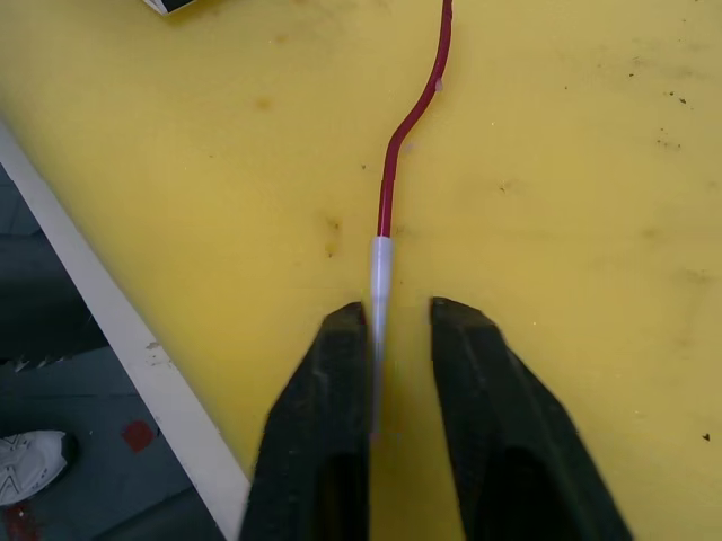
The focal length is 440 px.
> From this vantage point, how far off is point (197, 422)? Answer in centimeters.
9.6 centimetres
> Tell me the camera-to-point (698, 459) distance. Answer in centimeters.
9.3 centimetres
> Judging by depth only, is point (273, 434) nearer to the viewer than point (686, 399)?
yep
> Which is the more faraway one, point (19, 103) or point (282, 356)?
point (19, 103)
